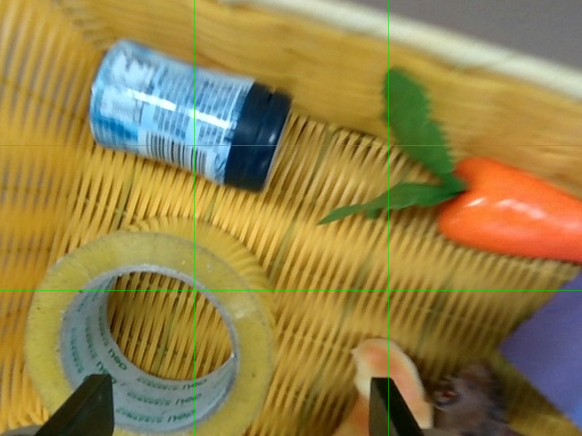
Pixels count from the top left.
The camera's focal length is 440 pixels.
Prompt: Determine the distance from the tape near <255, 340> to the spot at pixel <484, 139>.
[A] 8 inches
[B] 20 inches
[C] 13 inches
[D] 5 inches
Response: D

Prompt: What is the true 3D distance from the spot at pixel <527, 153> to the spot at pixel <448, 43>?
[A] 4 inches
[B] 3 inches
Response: B

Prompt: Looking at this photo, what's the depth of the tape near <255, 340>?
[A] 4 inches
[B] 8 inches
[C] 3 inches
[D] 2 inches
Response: B

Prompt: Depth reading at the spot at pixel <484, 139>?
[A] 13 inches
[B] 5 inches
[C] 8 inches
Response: C

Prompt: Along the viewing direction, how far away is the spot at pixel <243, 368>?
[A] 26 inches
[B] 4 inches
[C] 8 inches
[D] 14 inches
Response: C

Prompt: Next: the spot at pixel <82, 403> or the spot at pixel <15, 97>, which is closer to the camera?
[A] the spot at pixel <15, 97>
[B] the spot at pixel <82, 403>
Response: B

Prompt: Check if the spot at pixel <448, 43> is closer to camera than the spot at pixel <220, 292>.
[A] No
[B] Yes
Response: B

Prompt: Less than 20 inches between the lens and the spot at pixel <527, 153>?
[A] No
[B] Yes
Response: B

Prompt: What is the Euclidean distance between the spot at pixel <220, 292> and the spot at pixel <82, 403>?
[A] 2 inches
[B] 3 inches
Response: B

